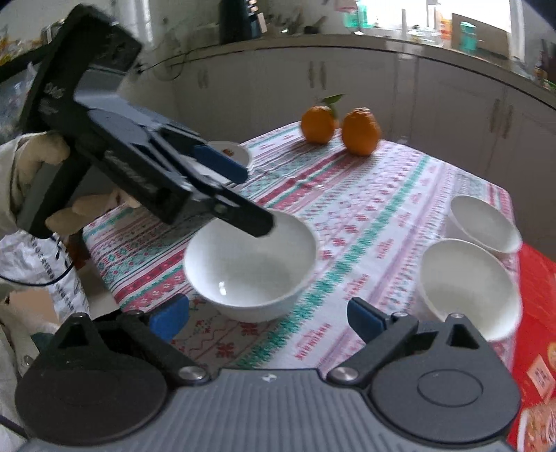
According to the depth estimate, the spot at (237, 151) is 0.409 metres from the camera.
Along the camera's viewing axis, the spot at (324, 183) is 0.387 metres out.
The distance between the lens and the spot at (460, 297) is 0.195 metres.
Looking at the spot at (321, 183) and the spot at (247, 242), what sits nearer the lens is the spot at (247, 242).
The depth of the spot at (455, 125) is 0.751 metres.
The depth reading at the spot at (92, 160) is 0.099 metres.
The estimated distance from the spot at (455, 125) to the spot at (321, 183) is 0.833 metres.
